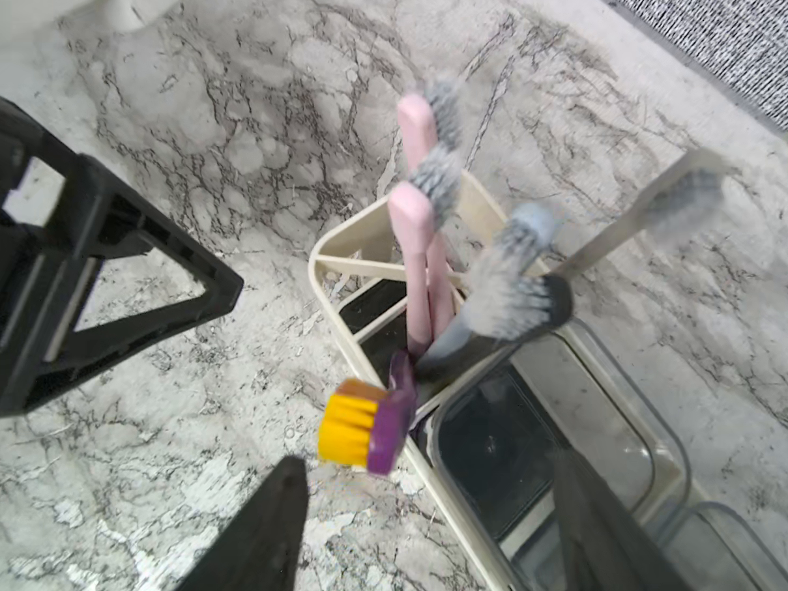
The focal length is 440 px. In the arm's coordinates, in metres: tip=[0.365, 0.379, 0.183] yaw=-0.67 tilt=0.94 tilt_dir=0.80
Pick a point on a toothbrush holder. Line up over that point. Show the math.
Toothbrush holder: pixel (326, 263)
Where the gripper would land: (394, 476)
Offset right in the image ≈ -0.036 m
Offset up in the image ≈ 0.070 m
Image right, in the arm's axes = (cos(yaw), sin(yaw)) = (cos(-0.67), sin(-0.67)) = (0.784, -0.621)
Image up, in the arm's axes = (-sin(yaw), cos(yaw)) = (0.621, 0.784)
Move = offset right × image right + offset up × image up = -0.036 × (0.784, -0.621) + 0.070 × (0.621, 0.784) = (0.015, 0.077) m
New position = tip + move = (0.365, 0.379) + (0.015, 0.077) = (0.380, 0.456) m
Length of the move = √(0.015² + 0.077²) = 0.078 m
Already lined up (within 0.02 m)? 0.078 ≥ 0.02, so no
